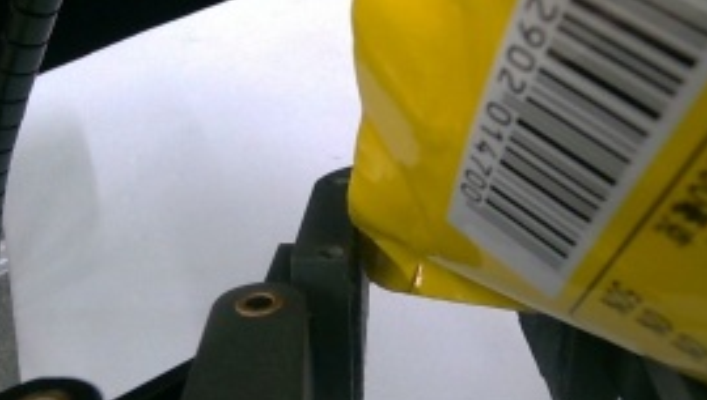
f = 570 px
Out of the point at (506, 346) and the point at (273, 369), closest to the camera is the point at (273, 369).
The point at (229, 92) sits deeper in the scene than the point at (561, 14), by 28.4 cm.
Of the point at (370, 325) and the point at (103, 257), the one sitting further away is the point at (103, 257).
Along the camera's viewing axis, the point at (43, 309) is 25.9 cm out.
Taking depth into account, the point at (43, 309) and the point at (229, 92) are 14.6 cm apart.
